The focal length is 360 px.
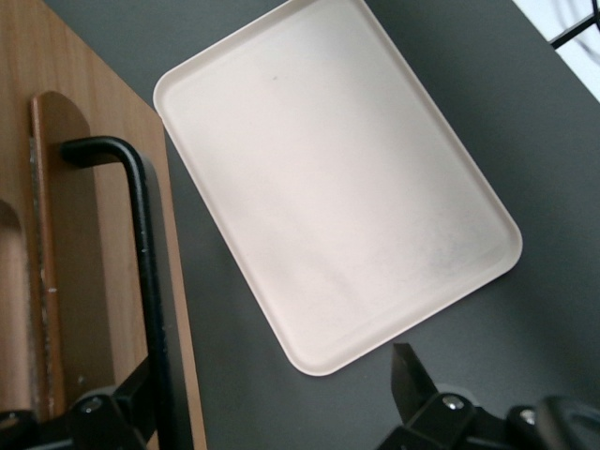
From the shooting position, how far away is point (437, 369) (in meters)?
0.369

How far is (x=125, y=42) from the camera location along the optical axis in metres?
0.436

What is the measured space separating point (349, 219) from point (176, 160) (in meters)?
0.207

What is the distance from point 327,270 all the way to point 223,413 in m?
0.187

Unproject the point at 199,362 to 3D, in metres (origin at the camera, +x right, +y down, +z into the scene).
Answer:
(-0.113, 0.147, 0.387)

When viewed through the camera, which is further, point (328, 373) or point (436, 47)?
point (436, 47)

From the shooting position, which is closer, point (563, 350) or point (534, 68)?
point (563, 350)

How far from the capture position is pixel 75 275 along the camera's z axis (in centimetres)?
14.1

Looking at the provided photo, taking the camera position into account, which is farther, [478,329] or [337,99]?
[337,99]

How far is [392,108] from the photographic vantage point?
403mm

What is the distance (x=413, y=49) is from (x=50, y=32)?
362mm

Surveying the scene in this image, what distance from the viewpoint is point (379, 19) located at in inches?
16.40

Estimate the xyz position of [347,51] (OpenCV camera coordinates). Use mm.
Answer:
(50, -201, 414)

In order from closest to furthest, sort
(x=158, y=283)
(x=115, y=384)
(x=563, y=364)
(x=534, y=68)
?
(x=158, y=283)
(x=115, y=384)
(x=563, y=364)
(x=534, y=68)

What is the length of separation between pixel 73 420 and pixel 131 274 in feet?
0.344

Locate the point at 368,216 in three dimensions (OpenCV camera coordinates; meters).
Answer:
(0.070, -0.010, 0.391)

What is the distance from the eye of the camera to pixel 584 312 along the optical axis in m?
0.366

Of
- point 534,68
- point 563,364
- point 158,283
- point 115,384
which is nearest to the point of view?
point 158,283

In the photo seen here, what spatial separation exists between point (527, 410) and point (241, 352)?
13.03 inches

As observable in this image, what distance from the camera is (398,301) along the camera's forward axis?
14.90 inches

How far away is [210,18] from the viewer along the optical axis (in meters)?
0.431

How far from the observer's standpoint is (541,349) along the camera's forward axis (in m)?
0.364

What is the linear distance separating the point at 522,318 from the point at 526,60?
0.282 m
